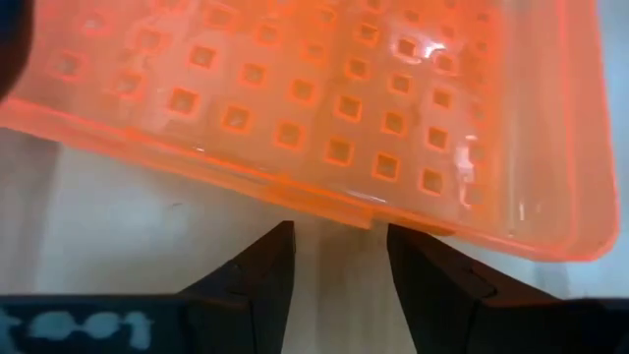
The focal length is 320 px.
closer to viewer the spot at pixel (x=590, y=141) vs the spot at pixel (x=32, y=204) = the spot at pixel (x=32, y=204)
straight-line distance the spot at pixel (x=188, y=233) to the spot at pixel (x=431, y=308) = 8cm
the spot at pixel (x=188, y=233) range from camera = 11cm
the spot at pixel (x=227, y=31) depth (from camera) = 12cm
